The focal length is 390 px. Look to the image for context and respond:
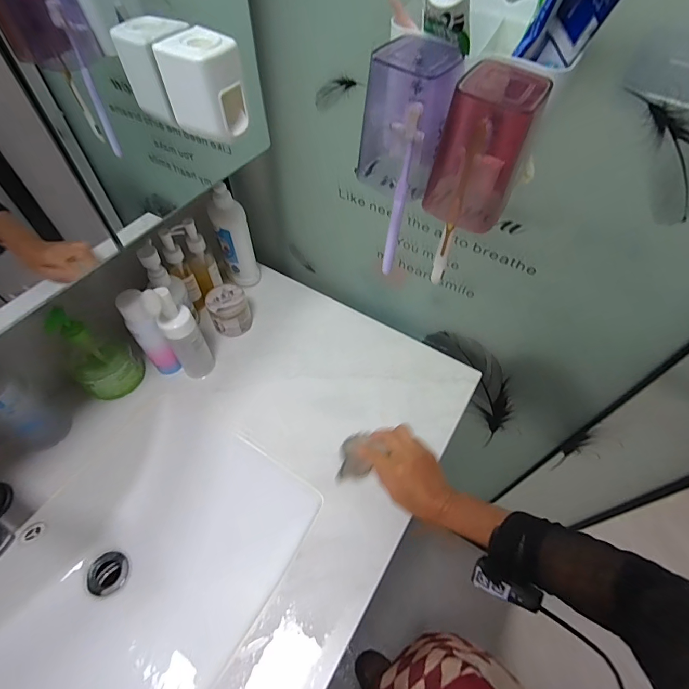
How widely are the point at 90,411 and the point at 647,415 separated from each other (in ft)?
2.842

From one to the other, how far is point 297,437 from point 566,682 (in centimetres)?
106.1

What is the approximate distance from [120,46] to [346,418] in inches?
20.02

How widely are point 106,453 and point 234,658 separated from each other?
1.144ft

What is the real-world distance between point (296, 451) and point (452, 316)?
12.67 inches

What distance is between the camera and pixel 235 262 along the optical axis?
710 millimetres

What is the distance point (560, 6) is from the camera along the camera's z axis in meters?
0.255

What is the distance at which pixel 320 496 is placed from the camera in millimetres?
537

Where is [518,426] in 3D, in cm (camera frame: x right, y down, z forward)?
(32.9, 15.5, 74.2)

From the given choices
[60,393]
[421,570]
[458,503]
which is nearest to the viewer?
[458,503]

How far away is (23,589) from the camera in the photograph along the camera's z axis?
537 millimetres

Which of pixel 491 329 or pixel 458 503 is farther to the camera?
pixel 491 329

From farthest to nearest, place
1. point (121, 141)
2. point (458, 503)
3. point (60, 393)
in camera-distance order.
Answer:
point (121, 141), point (60, 393), point (458, 503)

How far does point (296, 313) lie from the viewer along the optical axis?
0.730 meters

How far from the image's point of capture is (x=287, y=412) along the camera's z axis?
0.621 meters

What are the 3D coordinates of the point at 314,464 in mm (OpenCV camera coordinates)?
(-42, 170, 564)

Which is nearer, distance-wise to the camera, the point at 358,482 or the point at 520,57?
the point at 520,57

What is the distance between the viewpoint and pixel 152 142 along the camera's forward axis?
0.726 m

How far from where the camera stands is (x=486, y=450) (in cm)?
83.8

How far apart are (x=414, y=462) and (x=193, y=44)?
49.4cm

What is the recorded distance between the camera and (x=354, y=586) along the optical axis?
19.07 inches

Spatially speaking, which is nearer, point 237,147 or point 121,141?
point 237,147

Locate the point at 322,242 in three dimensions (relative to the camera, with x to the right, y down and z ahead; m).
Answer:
(-0.037, -0.175, 0.675)
